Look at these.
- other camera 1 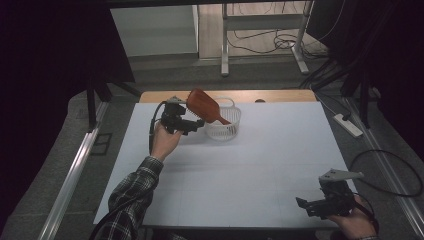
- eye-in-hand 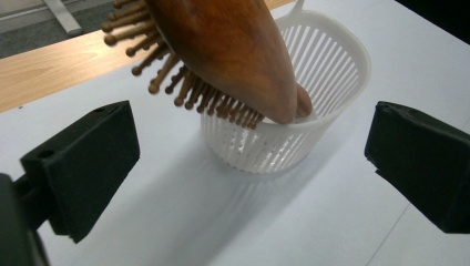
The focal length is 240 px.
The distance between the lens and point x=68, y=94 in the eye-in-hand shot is 24.1 cm.
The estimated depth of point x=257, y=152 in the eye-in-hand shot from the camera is 18.2 cm.
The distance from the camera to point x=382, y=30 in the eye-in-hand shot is 39.5 cm.
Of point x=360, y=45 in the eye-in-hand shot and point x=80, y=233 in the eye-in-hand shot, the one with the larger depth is point x=360, y=45 in the eye-in-hand shot.
